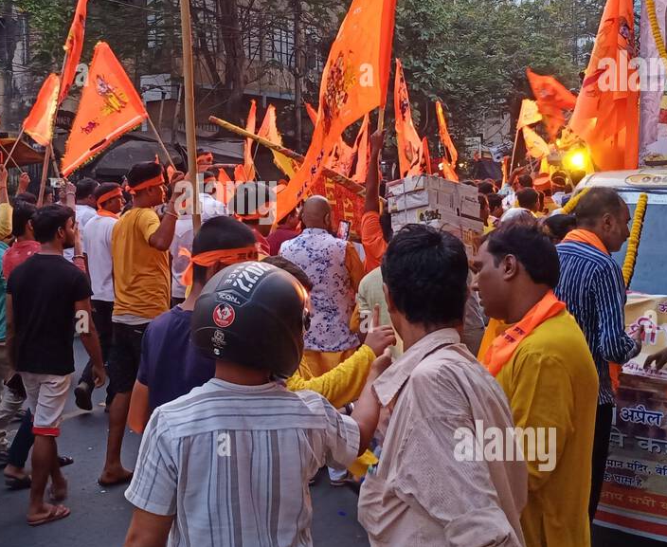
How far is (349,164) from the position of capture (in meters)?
8.96

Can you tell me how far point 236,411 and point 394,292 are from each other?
1.74 ft

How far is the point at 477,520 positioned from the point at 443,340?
43 cm

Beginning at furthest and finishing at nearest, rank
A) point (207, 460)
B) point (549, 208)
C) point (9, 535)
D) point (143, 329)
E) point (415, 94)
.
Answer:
point (415, 94) → point (549, 208) → point (143, 329) → point (9, 535) → point (207, 460)

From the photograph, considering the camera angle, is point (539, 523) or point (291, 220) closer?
point (539, 523)

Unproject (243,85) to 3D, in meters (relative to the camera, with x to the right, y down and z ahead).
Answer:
(-2.21, -4.59, 22.86)

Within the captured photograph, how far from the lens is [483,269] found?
3198 mm

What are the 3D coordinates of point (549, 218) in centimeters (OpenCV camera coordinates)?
(122, -32, 556)

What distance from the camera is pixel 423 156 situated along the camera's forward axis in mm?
10958

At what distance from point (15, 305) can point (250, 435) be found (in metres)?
4.16

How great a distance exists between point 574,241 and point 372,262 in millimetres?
2028

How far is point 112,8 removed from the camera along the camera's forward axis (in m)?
20.7

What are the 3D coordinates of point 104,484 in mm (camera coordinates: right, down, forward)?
(-1532, 1417, 6233)

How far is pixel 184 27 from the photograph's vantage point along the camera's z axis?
18.6ft

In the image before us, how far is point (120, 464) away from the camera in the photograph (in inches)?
247

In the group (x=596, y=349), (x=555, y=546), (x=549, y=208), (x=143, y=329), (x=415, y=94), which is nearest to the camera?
(x=555, y=546)

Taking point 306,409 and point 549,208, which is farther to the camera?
point 549,208

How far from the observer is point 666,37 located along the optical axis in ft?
19.8

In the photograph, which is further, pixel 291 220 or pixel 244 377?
pixel 291 220

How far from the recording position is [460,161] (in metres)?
28.2

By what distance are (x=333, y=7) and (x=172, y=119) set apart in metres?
5.46

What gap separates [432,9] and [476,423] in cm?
2598

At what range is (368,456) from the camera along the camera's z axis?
3.49 metres
